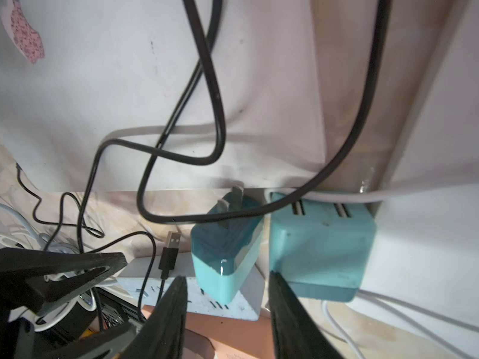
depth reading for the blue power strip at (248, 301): 14 centimetres
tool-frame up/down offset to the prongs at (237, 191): 3 centimetres up
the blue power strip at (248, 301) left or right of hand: right
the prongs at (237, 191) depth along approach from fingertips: 3 centimetres
